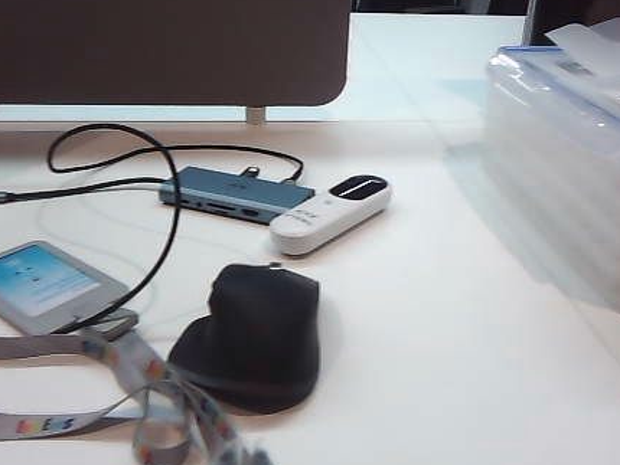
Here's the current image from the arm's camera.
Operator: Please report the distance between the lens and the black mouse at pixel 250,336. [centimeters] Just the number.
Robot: 34.3
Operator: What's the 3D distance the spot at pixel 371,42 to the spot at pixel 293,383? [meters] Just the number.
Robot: 0.923
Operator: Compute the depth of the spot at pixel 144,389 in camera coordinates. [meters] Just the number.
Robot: 0.335
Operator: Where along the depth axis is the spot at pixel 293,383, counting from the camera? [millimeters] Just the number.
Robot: 340
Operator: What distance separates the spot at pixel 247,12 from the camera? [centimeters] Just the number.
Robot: 67.7
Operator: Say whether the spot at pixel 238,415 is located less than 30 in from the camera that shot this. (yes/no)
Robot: Yes.
